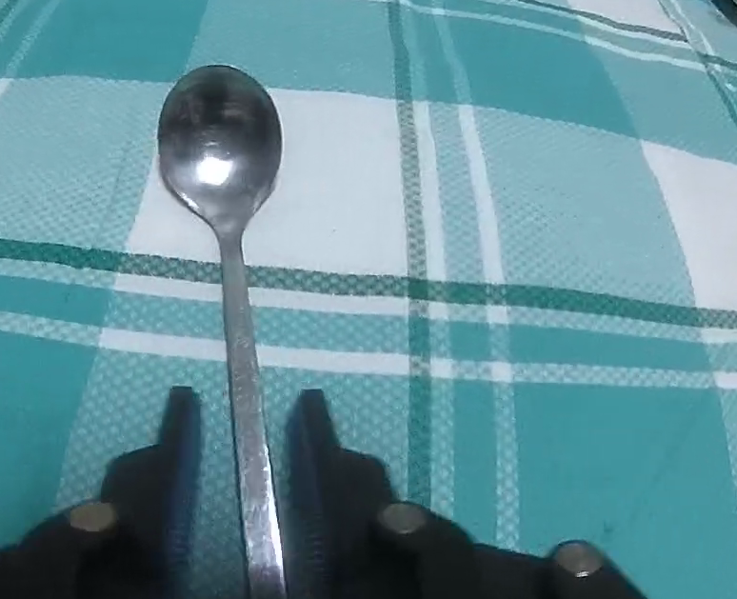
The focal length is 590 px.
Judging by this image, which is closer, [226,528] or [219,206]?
[226,528]

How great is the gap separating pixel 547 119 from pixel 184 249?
0.141 metres

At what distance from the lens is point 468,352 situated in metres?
0.149

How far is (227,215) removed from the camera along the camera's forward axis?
0.155 m

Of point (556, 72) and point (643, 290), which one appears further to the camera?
point (556, 72)

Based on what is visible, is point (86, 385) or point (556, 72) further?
point (556, 72)

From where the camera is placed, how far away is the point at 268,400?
13.2cm

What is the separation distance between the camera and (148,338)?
0.441 ft

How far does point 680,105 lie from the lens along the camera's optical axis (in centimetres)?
23.4

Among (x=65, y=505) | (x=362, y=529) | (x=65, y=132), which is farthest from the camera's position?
(x=65, y=132)

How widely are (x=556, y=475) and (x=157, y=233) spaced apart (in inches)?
4.80

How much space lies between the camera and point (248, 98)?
16.1 centimetres

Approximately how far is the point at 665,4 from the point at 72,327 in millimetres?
367

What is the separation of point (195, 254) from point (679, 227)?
0.165m

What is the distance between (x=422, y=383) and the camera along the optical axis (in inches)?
5.60

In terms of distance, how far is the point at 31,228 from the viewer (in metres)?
0.144

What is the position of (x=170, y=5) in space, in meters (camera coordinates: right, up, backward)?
(-0.078, 0.123, -0.211)

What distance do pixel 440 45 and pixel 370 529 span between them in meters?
0.198

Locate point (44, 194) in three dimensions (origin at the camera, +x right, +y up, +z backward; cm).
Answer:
(-9.4, 3.0, -15.1)

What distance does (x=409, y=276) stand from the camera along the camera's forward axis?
15.8 centimetres

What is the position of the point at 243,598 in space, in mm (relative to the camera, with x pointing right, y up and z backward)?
(-23, -62, -108)

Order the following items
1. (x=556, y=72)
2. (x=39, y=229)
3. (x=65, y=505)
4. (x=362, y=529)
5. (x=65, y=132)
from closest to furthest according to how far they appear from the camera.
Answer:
(x=362, y=529) < (x=65, y=505) < (x=39, y=229) < (x=65, y=132) < (x=556, y=72)

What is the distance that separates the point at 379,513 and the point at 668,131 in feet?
0.696
